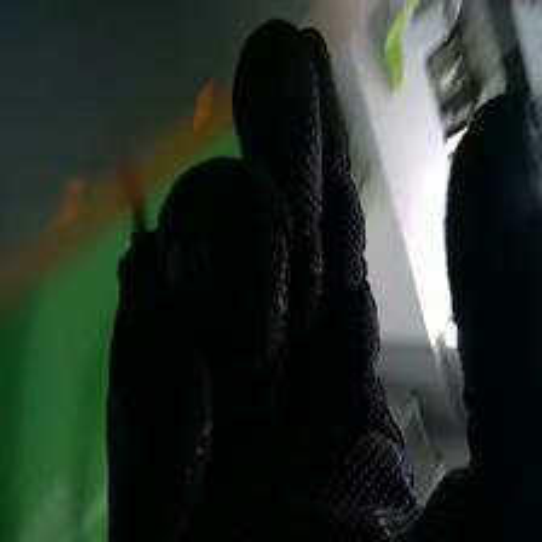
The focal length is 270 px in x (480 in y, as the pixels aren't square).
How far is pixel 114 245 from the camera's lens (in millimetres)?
434
